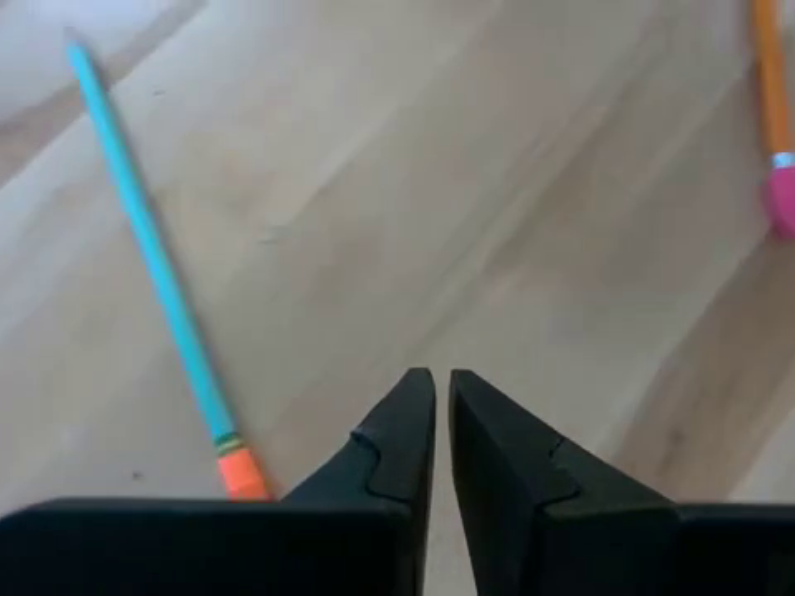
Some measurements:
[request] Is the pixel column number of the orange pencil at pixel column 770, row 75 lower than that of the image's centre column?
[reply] No.
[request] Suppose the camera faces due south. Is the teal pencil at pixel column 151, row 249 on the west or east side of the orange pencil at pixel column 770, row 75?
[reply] East.
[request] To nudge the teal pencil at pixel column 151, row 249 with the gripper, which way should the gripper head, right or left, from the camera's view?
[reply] Left.
